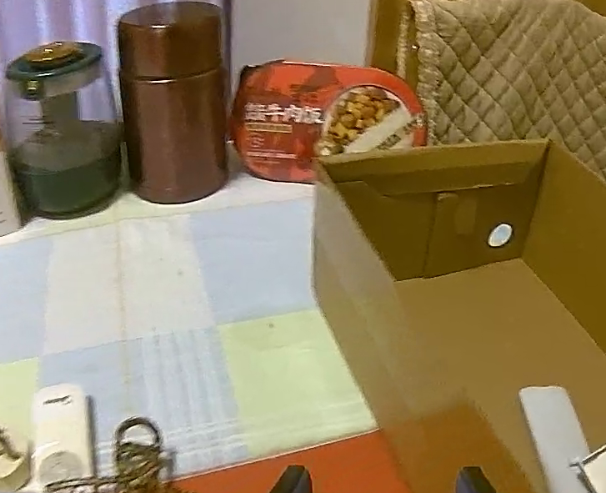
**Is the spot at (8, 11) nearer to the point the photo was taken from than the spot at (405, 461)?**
No

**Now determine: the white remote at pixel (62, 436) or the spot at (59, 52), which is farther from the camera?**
It's the spot at (59, 52).

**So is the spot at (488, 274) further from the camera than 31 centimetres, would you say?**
Yes

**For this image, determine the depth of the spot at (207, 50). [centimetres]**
Close to 59.1 centimetres.

